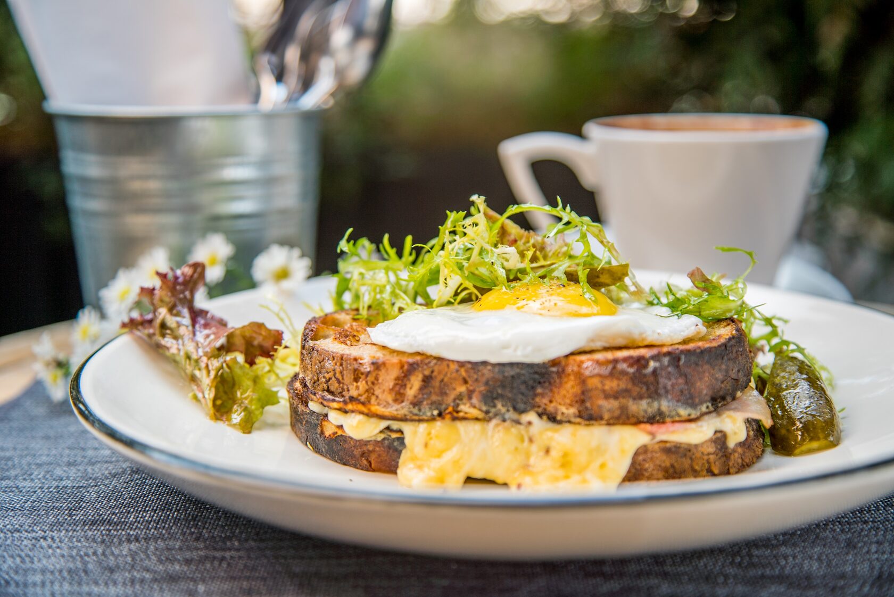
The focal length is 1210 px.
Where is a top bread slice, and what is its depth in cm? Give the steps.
Pixel: (526, 385)
Edge pixels: (300, 374), (747, 382)
Span in the image = sqrt((747 - 300)**2 + (382 - 374)**2) = 447 px
Actual span ~ 12.3 cm
Distance from the camera = focal length * actual span / span in the image = 1210 * 12.3 / 447 = 33.3 cm
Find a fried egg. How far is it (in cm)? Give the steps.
Pixel: (532, 325)
Edge pixels: (368, 331), (701, 323)
Span in the image = sqrt((701 - 368)**2 + (331 - 323)**2) = 333 px
Actual span ~ 9.4 cm
Distance from the camera = focal length * actual span / span in the image = 1210 * 9.4 / 333 = 34.2 cm
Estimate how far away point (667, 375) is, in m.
0.330
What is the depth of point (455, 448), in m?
0.328
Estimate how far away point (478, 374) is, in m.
0.329
